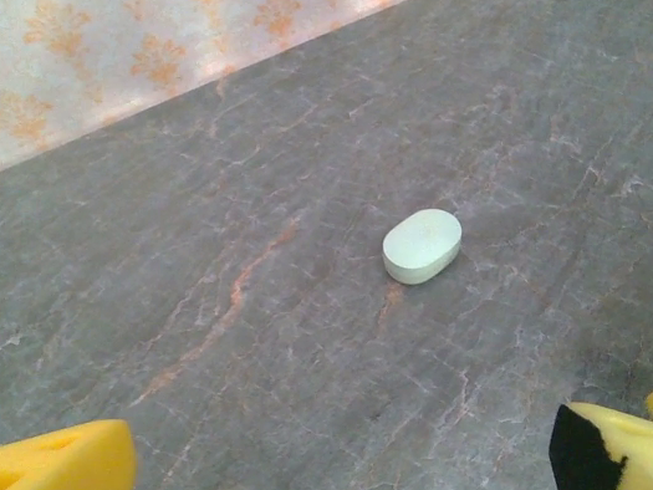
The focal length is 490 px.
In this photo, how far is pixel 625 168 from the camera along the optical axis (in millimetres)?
384

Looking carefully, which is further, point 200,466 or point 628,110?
point 628,110

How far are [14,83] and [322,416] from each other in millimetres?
419

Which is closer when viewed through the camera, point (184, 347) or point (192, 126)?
point (184, 347)

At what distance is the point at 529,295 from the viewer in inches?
12.74

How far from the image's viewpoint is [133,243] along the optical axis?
1.313 ft

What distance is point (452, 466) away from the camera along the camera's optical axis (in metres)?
0.263

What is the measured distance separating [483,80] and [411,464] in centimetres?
37.1

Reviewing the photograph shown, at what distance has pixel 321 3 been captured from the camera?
568mm

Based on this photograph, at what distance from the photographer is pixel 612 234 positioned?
34.6cm

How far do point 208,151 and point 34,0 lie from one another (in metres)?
0.194

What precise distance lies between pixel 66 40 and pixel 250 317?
33.0cm

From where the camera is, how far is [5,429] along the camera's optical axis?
1.025ft

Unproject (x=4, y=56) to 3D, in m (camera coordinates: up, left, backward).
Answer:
(0.169, 0.290, -0.442)

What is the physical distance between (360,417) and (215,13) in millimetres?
435

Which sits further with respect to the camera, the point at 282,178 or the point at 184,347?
the point at 282,178

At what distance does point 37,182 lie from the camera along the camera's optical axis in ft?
1.533

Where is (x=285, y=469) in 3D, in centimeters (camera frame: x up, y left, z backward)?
(-12.7, 2.3, -27.4)

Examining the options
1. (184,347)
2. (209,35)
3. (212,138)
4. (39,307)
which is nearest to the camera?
(184,347)

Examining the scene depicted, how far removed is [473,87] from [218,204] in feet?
0.885

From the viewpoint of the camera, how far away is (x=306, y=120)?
18.75 inches

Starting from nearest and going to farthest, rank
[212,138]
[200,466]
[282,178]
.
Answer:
[200,466], [282,178], [212,138]

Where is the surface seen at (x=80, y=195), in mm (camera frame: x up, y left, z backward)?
(45, 224, -447)
